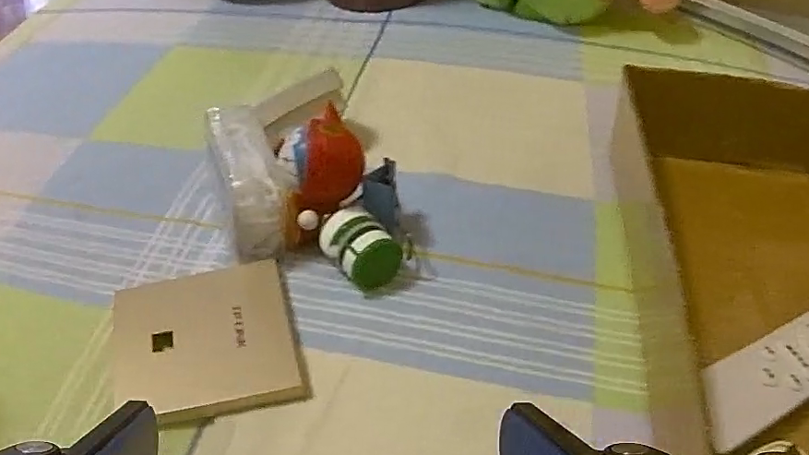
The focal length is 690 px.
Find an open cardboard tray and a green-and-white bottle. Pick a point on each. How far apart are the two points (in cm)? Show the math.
Open cardboard tray: at (655, 201), depth: about 28.5 cm
Green-and-white bottle: at (360, 247), depth: about 33.6 cm
Gap in the image plane: about 13.2 cm
Depth gap = 33.6 - 28.5 = 5.1 cm
Total distance = sqrt(gap in the image plane^2 + depth gap^2) = sqrt(13.2^2 + 5.1^2) = 14.2 cm
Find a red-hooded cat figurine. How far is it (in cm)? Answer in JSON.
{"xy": [323, 164], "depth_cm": 34.3}
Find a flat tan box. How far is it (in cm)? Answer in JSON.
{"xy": [212, 349], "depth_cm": 31.9}
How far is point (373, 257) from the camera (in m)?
0.34
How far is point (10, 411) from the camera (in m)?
0.31
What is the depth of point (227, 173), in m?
0.35
